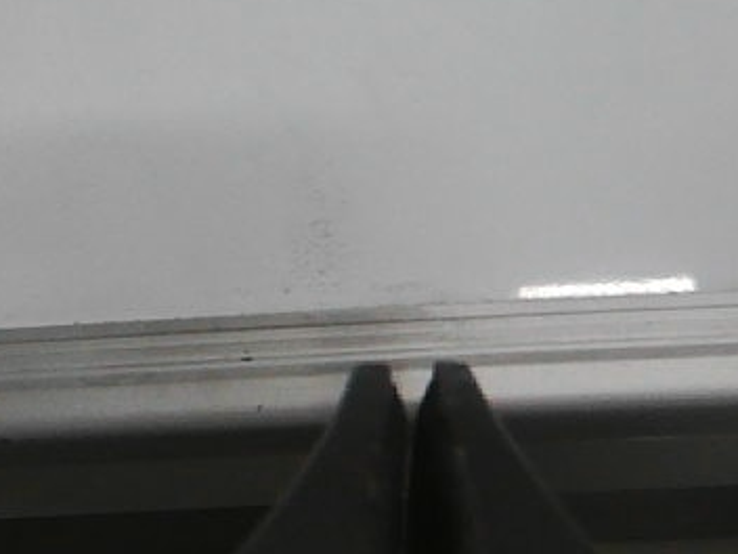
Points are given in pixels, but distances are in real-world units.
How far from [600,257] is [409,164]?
0.127ft

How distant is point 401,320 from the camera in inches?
7.52

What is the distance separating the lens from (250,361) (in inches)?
7.62

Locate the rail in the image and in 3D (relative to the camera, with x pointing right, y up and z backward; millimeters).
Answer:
(680, 324), at (56, -8, -186)

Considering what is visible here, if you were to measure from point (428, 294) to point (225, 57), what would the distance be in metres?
0.059

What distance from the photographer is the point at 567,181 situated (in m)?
0.187

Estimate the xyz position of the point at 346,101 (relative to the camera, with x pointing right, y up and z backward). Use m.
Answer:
(-0.004, 0.033, -0.191)

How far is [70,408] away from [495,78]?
96mm

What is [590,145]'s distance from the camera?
0.187 m

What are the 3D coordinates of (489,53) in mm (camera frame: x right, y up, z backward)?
(22, 41, -188)

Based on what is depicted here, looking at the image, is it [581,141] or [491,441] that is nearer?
[491,441]

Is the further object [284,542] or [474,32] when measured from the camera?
[474,32]

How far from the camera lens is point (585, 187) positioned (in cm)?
18.7

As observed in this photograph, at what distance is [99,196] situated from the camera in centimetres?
19.5

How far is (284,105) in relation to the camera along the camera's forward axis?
19.2 centimetres

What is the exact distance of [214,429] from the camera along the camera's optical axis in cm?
18.8

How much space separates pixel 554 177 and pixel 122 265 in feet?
0.267
